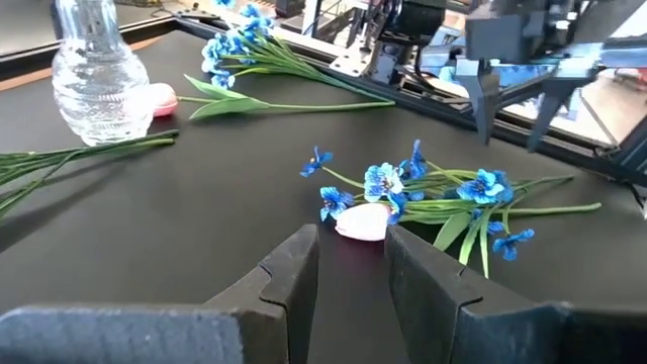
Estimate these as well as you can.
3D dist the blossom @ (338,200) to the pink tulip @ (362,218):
3 cm.
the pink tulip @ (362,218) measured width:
4 cm.
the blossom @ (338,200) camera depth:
28 cm.
